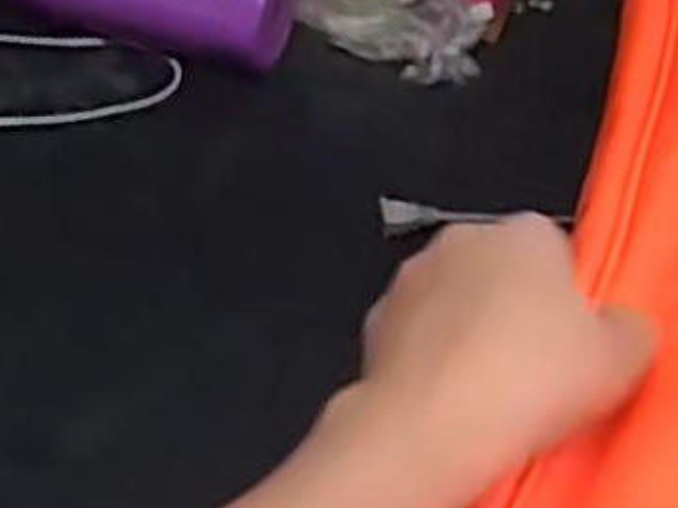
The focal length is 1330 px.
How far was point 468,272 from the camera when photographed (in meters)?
0.39

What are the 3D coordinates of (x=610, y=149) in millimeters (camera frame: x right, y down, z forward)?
(104, -40, 521)

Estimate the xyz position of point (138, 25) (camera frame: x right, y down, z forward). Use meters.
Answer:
(-0.140, -0.159, 0.923)

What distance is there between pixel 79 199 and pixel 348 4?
0.25 meters

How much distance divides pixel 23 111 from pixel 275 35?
179 mm

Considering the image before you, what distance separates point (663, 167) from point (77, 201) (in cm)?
41.4

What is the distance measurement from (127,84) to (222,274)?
0.596ft

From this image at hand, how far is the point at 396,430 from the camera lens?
1.134 feet

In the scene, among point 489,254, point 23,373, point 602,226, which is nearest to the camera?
point 489,254

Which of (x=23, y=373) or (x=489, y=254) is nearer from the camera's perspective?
(x=489, y=254)

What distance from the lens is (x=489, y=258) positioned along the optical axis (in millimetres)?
398

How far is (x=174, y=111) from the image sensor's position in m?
0.88

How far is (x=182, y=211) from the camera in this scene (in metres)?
0.82

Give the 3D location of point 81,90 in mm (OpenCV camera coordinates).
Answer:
(-176, -111, 896)

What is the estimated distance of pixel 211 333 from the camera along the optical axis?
29.88 inches

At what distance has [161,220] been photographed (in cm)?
81.4

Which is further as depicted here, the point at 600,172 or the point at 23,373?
the point at 23,373

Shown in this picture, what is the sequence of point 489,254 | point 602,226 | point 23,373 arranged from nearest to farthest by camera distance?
point 489,254 < point 602,226 < point 23,373

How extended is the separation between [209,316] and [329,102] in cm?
20.6

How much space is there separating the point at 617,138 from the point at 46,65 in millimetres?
510

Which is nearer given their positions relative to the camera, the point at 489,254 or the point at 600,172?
the point at 489,254

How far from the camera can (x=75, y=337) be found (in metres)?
0.74

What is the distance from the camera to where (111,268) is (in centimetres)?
77.6
